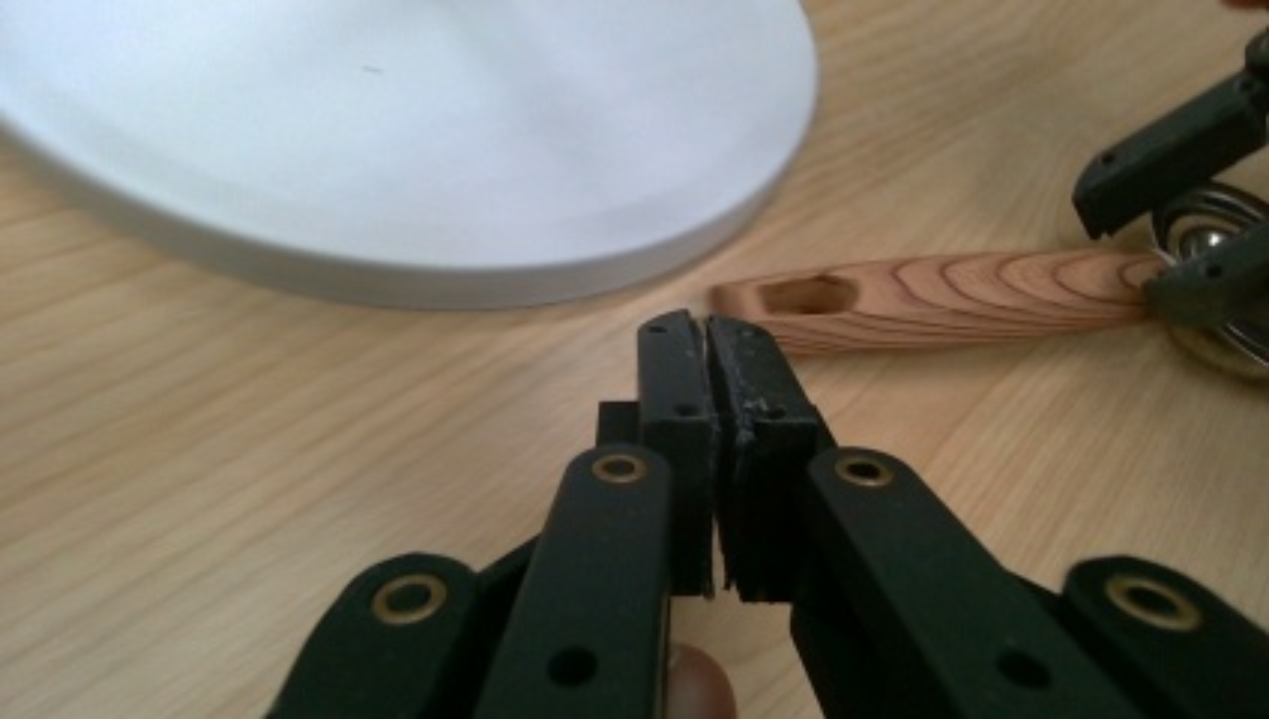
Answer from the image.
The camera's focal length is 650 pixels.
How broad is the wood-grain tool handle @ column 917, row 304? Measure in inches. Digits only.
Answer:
0.7
